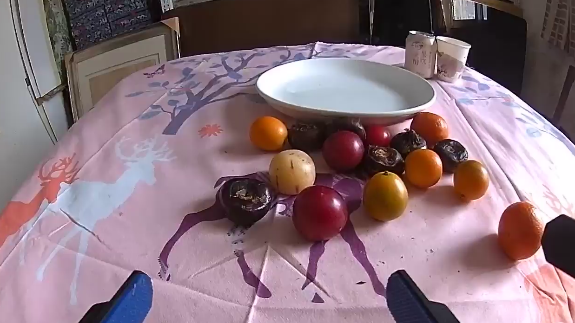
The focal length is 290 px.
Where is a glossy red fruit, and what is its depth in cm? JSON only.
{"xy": [320, 208], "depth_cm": 19.5}
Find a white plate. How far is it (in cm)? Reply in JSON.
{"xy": [377, 93], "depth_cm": 39.9}
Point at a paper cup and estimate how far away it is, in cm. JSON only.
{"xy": [452, 51], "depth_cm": 40.7}
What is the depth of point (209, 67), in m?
0.579
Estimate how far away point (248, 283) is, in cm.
18.7
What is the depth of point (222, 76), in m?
0.521
